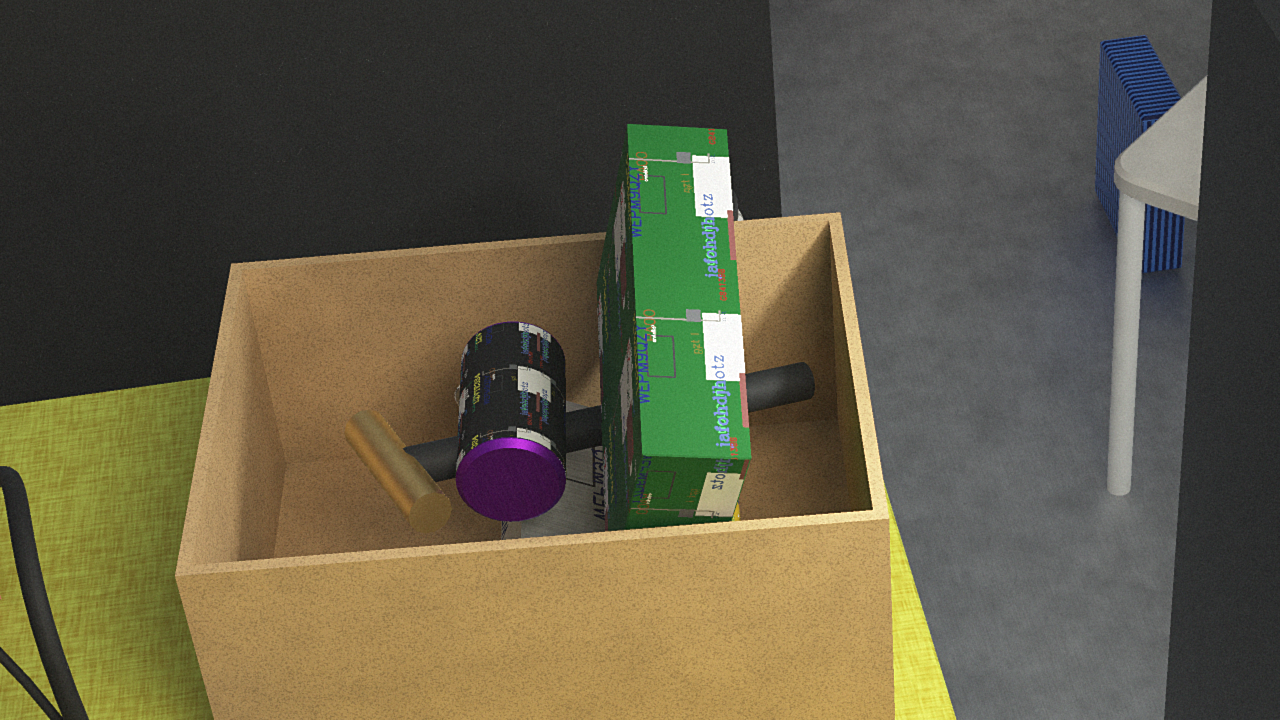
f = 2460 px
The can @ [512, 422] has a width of 6 cm.
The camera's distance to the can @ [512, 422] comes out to 146 cm.
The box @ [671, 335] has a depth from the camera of 137 cm.
